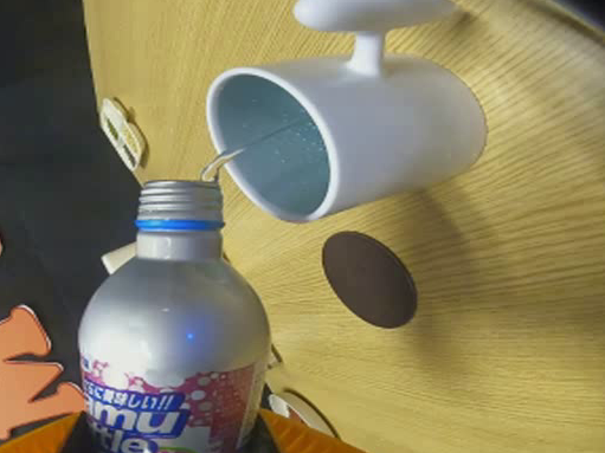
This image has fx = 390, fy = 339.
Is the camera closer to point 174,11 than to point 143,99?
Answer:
yes
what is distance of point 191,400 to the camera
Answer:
about 90 mm
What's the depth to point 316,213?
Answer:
about 129 mm
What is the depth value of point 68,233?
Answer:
about 656 mm
